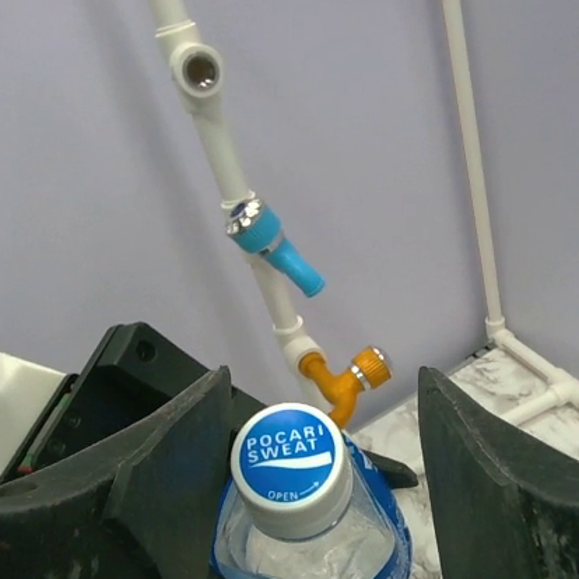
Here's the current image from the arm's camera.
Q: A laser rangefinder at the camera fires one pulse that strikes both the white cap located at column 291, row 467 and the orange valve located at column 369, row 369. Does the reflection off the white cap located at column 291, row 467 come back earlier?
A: yes
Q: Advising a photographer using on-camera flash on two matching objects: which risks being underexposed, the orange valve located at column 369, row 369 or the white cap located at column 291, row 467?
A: the orange valve
